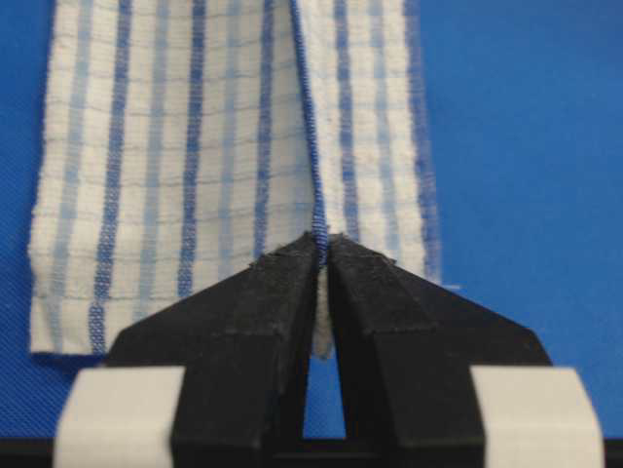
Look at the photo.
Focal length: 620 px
**Question:** What's the depth to the point at x=358, y=129 in cm? Roughly is fine.
**Answer:** About 24 centimetres

**Question:** Where along the depth axis is the point at x=618, y=178, counting from the camera in cm? Roughly is fine.
**Answer:** About 25 centimetres

**Question:** Depth estimate for the point at x=90, y=209, please. Use cm. Roughly is fine.
**Answer:** About 22 centimetres

**Question:** Depth reading at the point at x=527, y=176 in cm? Roughly is fine.
**Answer:** About 24 centimetres

**Question:** Is the point at x=68, y=64 less than 15 centimetres out from the lens? Return a boolean.
**Answer:** False

**Question:** How far into the scene is the point at x=519, y=315, counting from the camera in cm? Roughly is fine.
**Answer:** About 23 centimetres

**Question:** What is the depth value of the point at x=129, y=68 in cm? Roughly is fine.
**Answer:** About 23 centimetres

